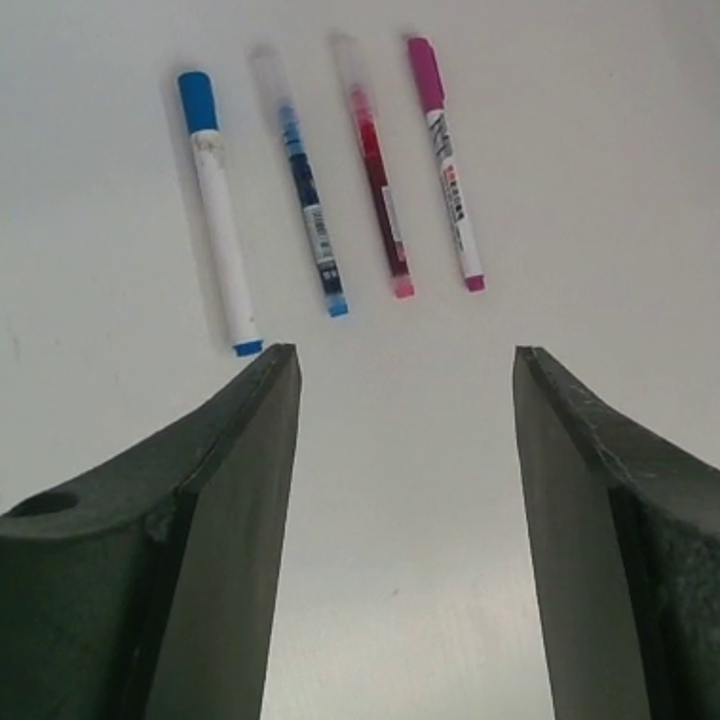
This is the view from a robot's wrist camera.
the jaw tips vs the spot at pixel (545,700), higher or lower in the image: higher
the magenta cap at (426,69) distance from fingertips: 28.4 cm
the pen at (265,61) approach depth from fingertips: 25.4 cm
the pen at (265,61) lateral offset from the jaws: 7.4 cm left
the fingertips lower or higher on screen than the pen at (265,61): lower
